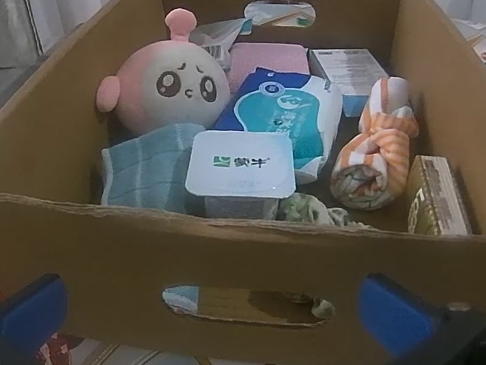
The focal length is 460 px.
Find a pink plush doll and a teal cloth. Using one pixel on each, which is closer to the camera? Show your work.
Pink plush doll: at (170, 82), depth: about 34.5 cm
Teal cloth: at (146, 170), depth: about 30.2 cm
Depths: 30.2 < 34.5
Closer to the camera: teal cloth
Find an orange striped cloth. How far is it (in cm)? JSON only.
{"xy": [368, 176], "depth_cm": 30.8}
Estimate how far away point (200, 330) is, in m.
0.223
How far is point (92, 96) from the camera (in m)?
0.334
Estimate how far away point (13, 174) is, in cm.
23.4
